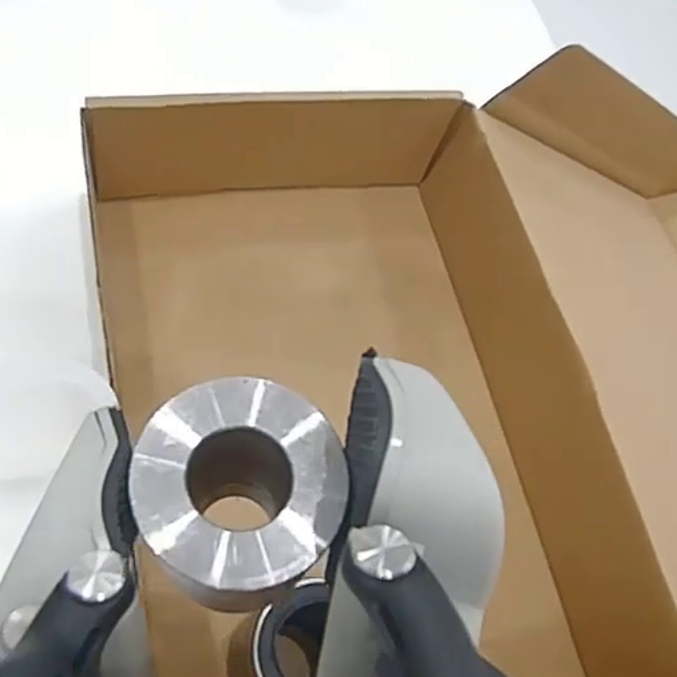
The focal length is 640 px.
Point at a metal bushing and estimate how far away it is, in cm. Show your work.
Pixel: (233, 567)
Edge pixels: (159, 408), (314, 562)
Apparent span = sqrt((314 - 159)^2 + (562 - 408)^2) = 218 px
Real span: about 3.8 cm
Distance from the camera = focal length * real span / apparent span = 640 * 3.8 / 218 = 11.2 cm
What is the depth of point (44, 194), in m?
0.362
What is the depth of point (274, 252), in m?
0.365
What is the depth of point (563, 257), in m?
0.324
